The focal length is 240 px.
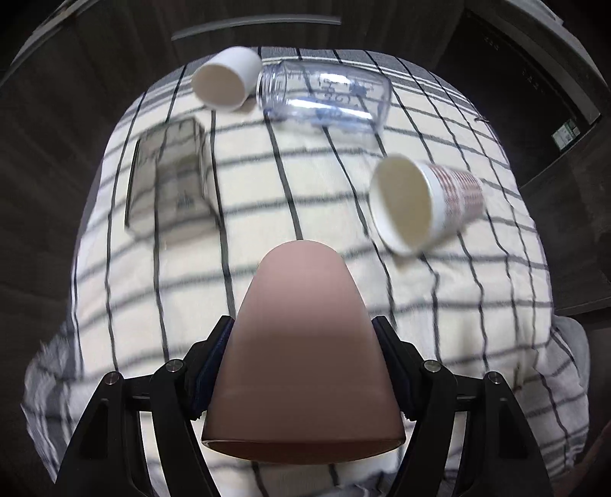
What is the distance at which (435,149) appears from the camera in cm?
22.0

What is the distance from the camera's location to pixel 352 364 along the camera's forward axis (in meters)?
0.072

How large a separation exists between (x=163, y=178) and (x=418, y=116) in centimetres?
30.6

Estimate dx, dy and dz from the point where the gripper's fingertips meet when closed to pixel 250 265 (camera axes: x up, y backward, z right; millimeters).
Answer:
(30, -42, -39)

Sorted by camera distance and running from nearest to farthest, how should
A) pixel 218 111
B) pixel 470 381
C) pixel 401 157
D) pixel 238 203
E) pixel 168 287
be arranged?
pixel 470 381
pixel 401 157
pixel 168 287
pixel 238 203
pixel 218 111

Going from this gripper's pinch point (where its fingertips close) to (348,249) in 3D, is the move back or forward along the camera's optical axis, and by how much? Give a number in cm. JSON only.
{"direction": "forward", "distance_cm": 4.9}

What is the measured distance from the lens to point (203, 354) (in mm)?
80

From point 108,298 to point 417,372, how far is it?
232mm

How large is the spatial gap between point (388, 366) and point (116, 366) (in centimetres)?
21.0

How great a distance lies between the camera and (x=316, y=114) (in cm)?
20.2

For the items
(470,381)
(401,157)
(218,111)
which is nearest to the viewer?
(470,381)

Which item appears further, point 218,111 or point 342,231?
point 218,111

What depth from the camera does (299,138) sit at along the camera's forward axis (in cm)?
21.0

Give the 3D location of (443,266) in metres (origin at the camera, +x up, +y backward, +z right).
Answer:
(-0.006, -0.180, 0.124)

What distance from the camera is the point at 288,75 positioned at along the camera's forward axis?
164 millimetres

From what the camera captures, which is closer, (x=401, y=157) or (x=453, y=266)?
(x=401, y=157)

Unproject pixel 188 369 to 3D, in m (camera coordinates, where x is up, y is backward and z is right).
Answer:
(-0.040, -0.072, -0.042)

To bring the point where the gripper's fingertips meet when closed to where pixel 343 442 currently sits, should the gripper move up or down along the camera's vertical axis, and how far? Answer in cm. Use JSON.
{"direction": "down", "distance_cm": 1.8}

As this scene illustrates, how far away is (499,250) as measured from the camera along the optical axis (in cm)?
18.9

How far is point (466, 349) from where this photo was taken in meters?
0.161

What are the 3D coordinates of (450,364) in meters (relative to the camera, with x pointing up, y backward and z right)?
(-0.089, -0.157, 0.125)

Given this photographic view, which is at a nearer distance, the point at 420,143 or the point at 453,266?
the point at 453,266

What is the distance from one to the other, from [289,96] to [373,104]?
0.257 feet

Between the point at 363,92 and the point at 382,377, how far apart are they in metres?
0.216

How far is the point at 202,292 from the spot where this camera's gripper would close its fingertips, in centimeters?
8.3

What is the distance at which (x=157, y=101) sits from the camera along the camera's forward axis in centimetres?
22.5
